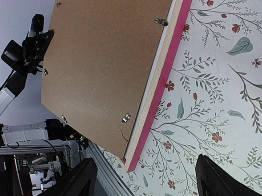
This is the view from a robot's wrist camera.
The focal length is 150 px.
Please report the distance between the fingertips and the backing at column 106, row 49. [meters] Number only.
0.22
